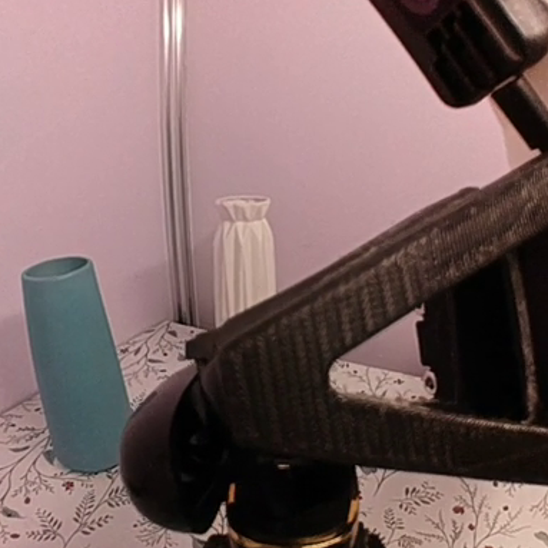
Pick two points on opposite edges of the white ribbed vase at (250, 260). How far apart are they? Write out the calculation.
Physical size ≈ 7.8 cm
Edges: (213, 260), (275, 260)
Size in pixels = 275 - 213 = 62 px
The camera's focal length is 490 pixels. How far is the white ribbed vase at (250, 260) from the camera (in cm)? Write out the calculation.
Depth = focal length * physical size / size in pixels = 490 * 7.8 / 62 = 61.6 cm
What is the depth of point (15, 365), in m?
0.574
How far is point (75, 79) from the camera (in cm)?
57.5
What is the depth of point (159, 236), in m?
0.806
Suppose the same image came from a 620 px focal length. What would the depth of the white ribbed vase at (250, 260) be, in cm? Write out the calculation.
Depth = focal length * physical size / size in pixels = 620 * 7.8 / 62 = 78.0 cm
